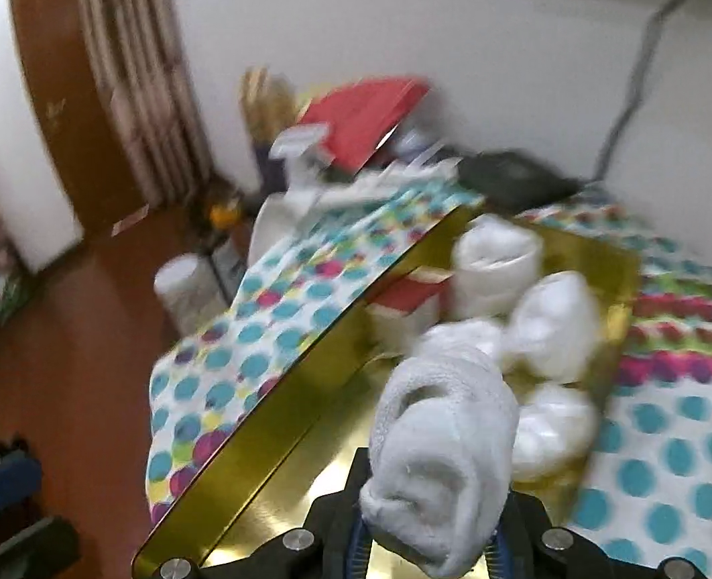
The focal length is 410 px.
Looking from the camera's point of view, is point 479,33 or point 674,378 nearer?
point 674,378

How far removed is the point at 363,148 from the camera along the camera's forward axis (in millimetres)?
544

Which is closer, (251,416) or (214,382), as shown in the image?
(251,416)

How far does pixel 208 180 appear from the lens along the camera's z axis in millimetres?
2546

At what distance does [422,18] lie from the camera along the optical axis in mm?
506

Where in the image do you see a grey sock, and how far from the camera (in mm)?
(442, 457), 76 mm

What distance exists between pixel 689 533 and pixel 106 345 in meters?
1.874

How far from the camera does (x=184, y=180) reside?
96.97 inches

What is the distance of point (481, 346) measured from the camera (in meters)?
0.223

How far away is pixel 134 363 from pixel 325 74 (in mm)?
1185

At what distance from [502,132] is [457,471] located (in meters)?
0.515

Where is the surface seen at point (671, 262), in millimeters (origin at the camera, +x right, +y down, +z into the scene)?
(290, -38, 304)

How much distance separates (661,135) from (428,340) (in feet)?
1.046

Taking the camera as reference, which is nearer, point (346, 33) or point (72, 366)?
point (346, 33)

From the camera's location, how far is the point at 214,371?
0.305 metres

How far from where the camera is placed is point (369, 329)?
0.859 feet

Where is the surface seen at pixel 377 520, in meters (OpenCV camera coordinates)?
(0.003, 0.049, 0.079)

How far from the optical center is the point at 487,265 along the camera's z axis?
0.842 feet
